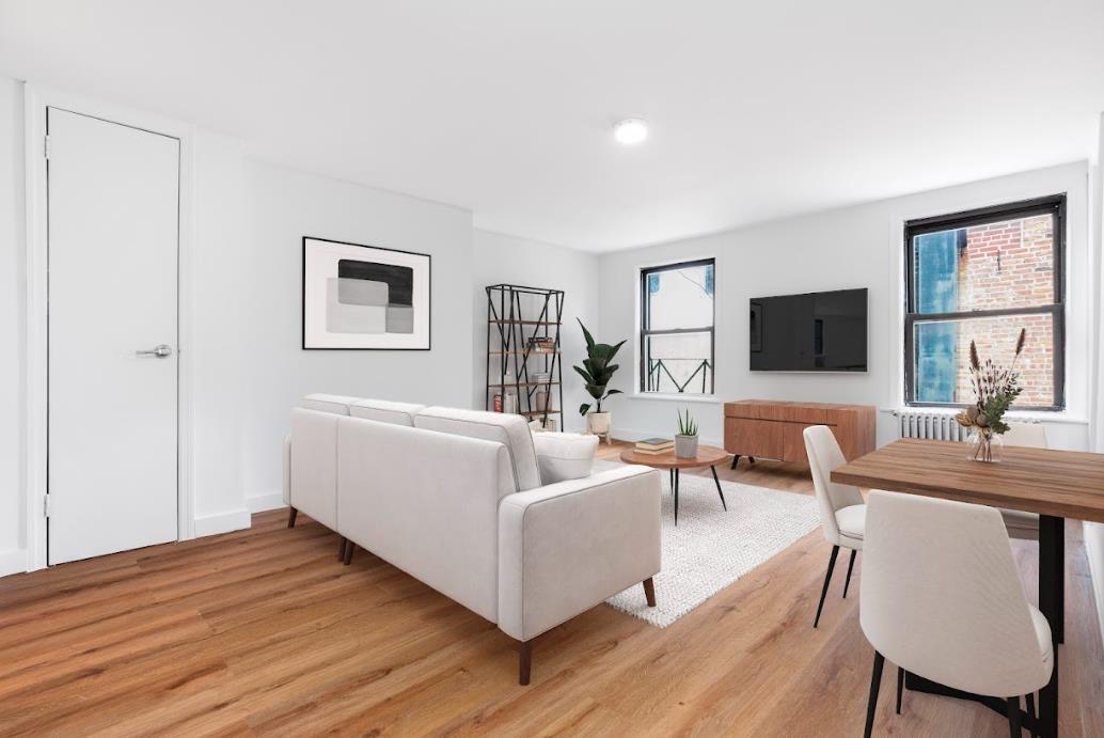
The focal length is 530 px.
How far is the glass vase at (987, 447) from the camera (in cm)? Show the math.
Opposite edges: (969, 442), (1002, 442)
True size ≈ 12.3 cm
Size in pixels = 1002 - 969 = 33 px
Distance from the camera = focal length * true size / size in pixels = 530 * 12.3 / 33 = 197.5 cm
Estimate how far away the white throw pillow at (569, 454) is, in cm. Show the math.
Opposite edges: (533, 445), (598, 445)
True size ≈ 25.5 cm
Size in pixels = 598 - 533 = 65 px
Distance from the camera = focal length * true size / size in pixels = 530 * 25.5 / 65 = 207.9 cm
